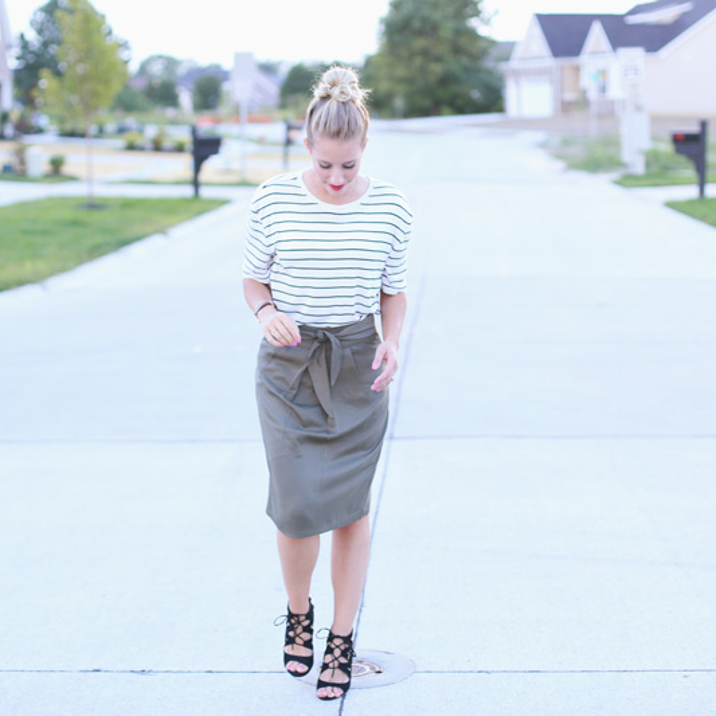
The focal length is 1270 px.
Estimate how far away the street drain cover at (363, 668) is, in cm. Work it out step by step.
Edge pixels: (309, 673), (415, 672)
Actual size ≈ 33.9 cm
Size in the image = √((415 - 309)² + (673 - 672)²) = 106 px
Depth = focal length · actual size / size in the image = 1270 · 33.9 / 106 = 406.2 cm
